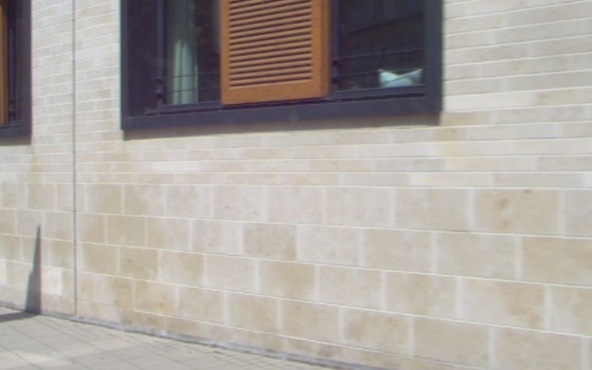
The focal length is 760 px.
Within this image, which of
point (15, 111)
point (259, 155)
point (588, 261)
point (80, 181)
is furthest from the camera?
point (15, 111)

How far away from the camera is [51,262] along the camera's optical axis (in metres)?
7.36

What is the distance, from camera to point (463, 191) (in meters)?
4.84

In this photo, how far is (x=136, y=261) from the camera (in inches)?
258

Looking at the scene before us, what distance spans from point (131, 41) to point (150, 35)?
0.22m

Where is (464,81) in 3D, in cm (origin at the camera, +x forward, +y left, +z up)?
(483, -104, 62)

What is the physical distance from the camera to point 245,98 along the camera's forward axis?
19.8 feet

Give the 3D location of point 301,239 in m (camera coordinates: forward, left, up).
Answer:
(5.53, -0.03, -0.38)

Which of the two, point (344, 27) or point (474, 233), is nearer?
point (474, 233)

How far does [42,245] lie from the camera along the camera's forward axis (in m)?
7.44

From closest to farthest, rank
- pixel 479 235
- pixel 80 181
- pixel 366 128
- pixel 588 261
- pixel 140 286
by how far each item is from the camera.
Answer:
pixel 588 261
pixel 479 235
pixel 366 128
pixel 140 286
pixel 80 181

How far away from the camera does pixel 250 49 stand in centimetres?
600

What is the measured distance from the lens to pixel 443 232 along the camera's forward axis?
16.1 ft

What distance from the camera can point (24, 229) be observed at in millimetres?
7676

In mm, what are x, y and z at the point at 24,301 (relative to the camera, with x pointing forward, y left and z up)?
(7693, 2848, -1178)

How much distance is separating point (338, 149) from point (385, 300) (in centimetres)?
105

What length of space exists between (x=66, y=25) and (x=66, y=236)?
196 centimetres

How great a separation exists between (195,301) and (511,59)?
3042mm

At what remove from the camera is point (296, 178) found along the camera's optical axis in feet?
18.2

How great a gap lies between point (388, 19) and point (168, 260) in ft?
17.2

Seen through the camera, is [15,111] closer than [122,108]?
No

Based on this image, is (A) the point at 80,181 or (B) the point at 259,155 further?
(A) the point at 80,181

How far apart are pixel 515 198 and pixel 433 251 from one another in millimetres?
618
